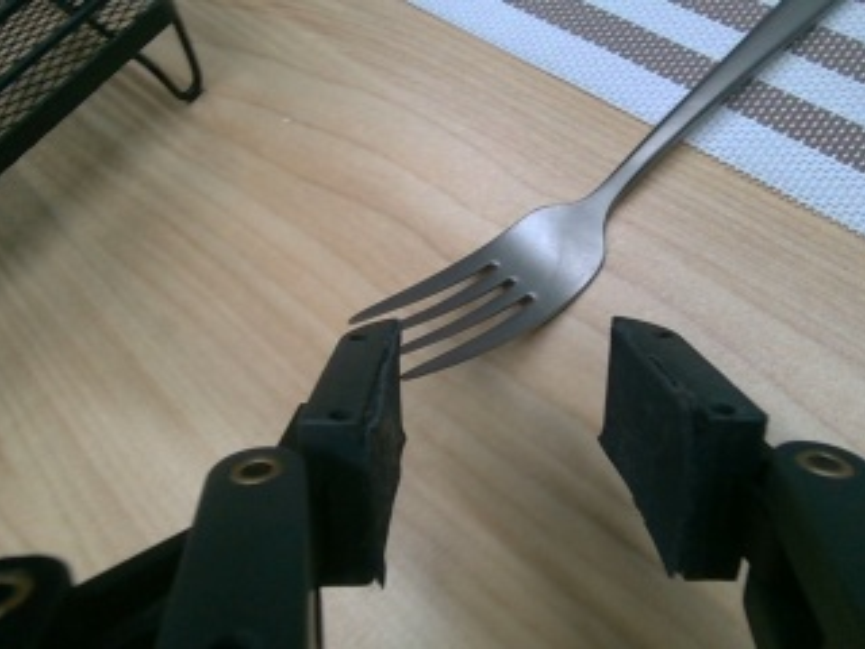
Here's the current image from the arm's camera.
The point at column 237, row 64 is 0 in above the table.
